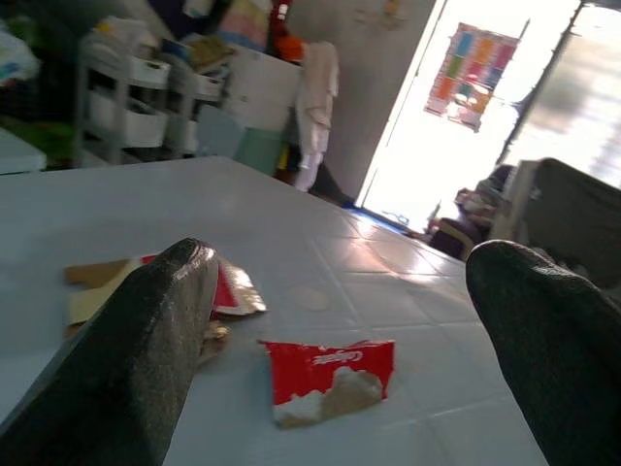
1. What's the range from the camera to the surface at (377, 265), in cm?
61.7 cm.
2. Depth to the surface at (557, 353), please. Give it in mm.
70 mm.
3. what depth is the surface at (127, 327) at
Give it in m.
0.062 m.
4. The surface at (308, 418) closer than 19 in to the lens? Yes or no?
Yes.
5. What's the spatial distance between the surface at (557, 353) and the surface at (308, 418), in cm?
24.6 cm.
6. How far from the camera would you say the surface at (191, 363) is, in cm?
8.2 cm.
